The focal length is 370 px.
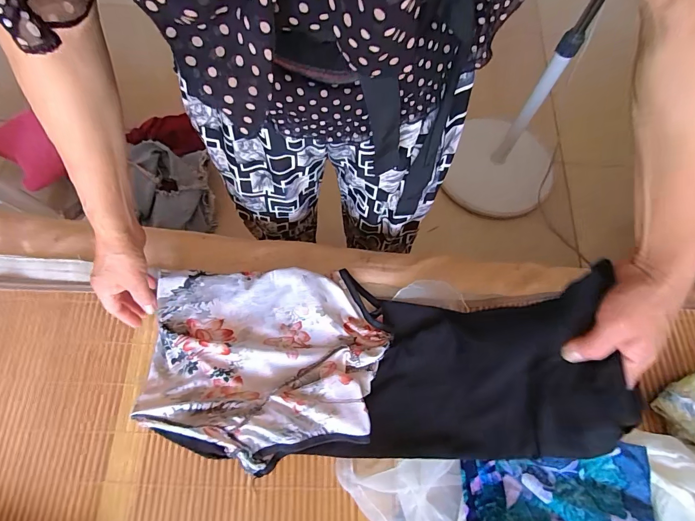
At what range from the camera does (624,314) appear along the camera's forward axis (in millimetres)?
290

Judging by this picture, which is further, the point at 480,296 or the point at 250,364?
the point at 480,296

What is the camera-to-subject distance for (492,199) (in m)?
1.211

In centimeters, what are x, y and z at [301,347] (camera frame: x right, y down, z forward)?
(-6.1, 11.7, 48.2)

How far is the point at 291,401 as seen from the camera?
0.432 meters

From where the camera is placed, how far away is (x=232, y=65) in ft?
0.762

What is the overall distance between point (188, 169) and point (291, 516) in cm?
95.6

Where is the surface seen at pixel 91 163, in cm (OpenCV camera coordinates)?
(-24.6, -9.2, 35.6)

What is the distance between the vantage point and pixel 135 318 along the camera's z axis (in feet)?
1.499

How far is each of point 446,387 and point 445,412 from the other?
0.103 feet

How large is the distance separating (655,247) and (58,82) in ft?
1.662

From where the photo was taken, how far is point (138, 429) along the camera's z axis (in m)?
0.444

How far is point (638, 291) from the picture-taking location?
0.294m

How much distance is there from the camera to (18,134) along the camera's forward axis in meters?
0.947

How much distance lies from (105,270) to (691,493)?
67.3 cm

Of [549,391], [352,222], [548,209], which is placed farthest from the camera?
[548,209]

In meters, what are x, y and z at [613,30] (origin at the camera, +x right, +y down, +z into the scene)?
(0.763, -0.657, 1.140)

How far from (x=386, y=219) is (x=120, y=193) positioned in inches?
14.78

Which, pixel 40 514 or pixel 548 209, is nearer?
pixel 40 514

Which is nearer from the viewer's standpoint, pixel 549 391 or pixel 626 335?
pixel 626 335

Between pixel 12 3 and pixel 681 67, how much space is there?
399 millimetres

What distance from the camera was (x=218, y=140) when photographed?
46.3cm

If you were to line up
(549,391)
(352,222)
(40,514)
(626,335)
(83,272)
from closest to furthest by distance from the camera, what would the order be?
(626,335) < (549,391) < (40,514) < (83,272) < (352,222)
